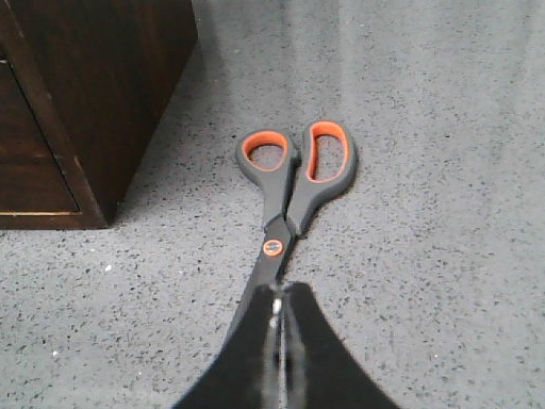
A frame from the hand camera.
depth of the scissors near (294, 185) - 0.327 meters
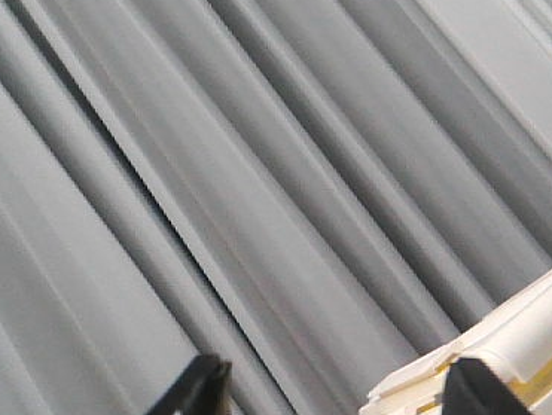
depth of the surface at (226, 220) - 0.976 meters
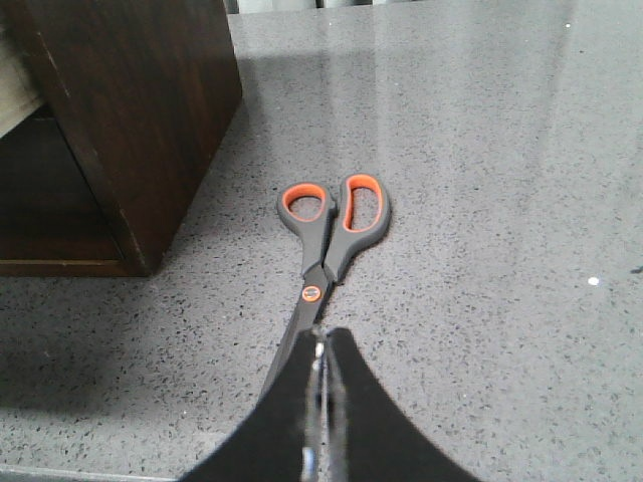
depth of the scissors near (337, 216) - 0.345 meters
